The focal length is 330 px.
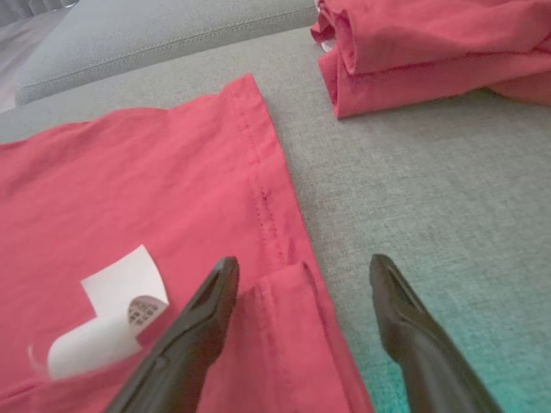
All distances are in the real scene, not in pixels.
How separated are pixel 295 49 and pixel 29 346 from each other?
9.65 inches

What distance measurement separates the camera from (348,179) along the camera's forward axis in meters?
0.139

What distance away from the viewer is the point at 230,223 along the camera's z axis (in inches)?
5.14

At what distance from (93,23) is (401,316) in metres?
0.670

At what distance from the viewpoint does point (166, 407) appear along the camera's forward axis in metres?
0.060

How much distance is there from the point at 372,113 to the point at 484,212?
0.258 feet

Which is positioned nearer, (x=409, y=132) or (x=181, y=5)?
(x=409, y=132)

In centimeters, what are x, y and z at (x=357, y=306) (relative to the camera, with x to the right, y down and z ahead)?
(2.7, 3.2, 10.0)

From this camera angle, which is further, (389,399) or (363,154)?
(363,154)

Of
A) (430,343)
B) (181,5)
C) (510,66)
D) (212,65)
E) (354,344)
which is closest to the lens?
(430,343)

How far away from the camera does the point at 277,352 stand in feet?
0.301

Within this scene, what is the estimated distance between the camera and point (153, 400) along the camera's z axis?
6.0 cm

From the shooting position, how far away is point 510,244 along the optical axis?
0.105m

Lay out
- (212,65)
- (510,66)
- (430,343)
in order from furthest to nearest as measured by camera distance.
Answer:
(212,65)
(510,66)
(430,343)

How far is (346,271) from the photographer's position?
109 millimetres

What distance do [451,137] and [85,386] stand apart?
0.172m

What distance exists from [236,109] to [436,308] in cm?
13.9

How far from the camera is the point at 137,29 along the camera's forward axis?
516mm

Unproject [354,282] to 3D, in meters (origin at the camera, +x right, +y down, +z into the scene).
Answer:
(0.027, 0.026, 0.106)

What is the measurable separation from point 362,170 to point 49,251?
0.455ft

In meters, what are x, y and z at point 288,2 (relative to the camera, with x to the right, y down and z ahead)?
(0.020, -0.302, 0.507)

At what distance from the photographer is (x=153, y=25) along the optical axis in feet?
1.690

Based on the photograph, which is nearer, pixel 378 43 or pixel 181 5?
pixel 378 43
